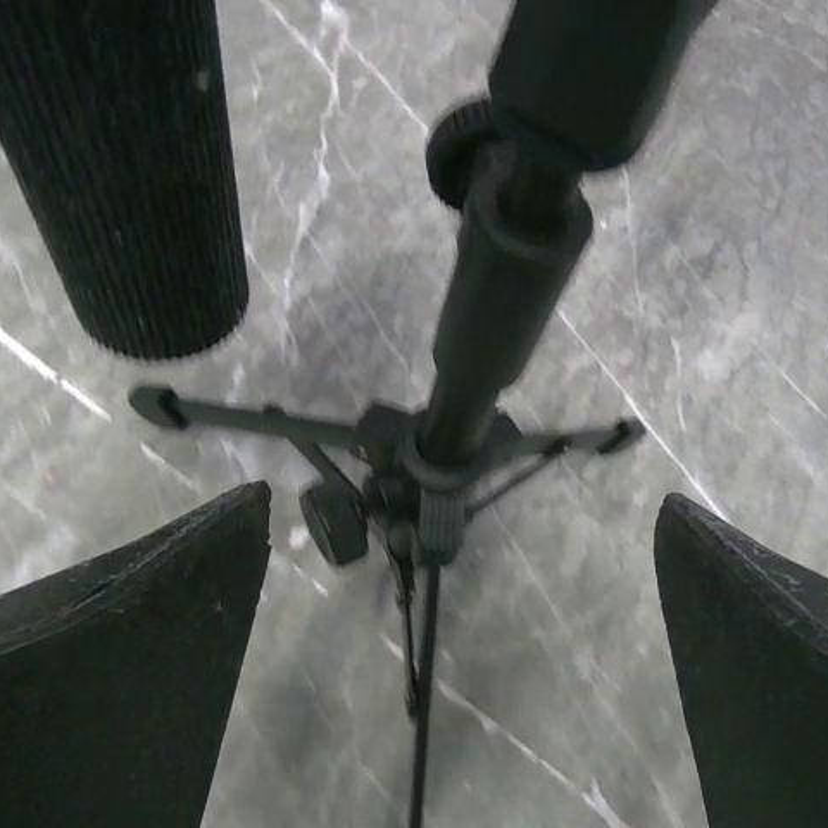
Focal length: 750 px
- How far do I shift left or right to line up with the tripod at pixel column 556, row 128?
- right: 1.4 cm
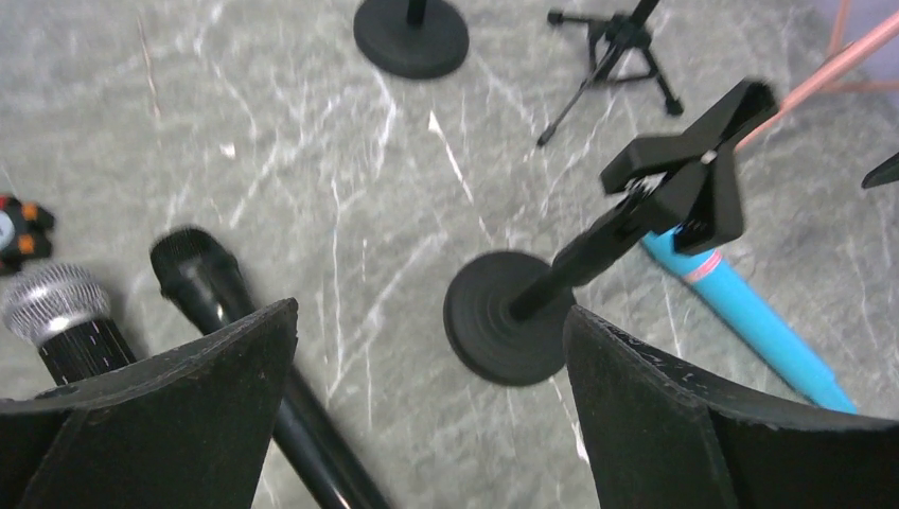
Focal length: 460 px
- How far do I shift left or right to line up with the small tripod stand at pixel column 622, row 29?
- right: 15.6 cm
